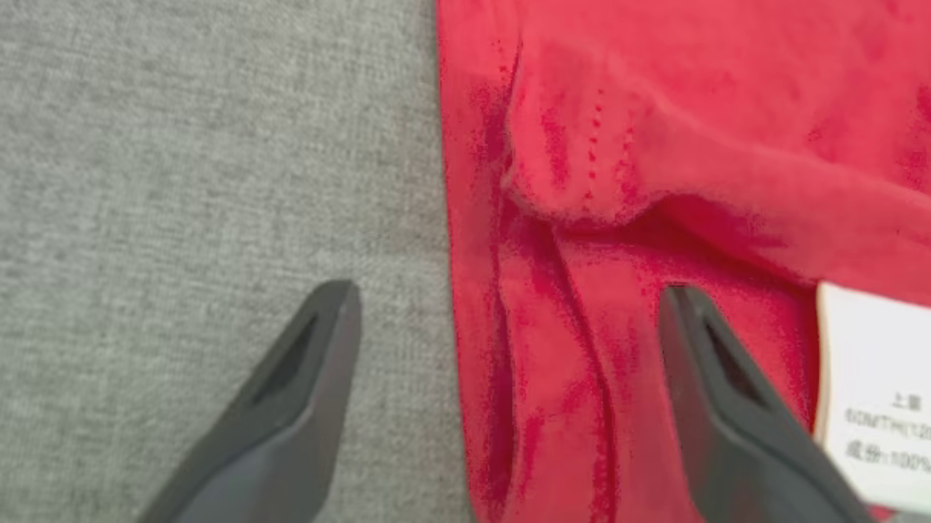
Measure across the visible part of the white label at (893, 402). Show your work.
True size ~ 3.3 cm
Edges: (890, 508), (897, 301)
Size in pixels = sqrt((897 - 890)**2 + (508 - 301)**2) = 207 px
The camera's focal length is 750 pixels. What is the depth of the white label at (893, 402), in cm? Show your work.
Distance = focal length * true size / size in pixels = 750 * 3.3 / 207 = 12.0 cm
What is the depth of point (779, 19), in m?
0.167
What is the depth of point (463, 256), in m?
0.121
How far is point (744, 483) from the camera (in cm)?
7.7
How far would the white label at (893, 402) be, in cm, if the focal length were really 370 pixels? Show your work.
Distance = focal length * true size / size in pixels = 370 * 3.3 / 207 = 5.9 cm
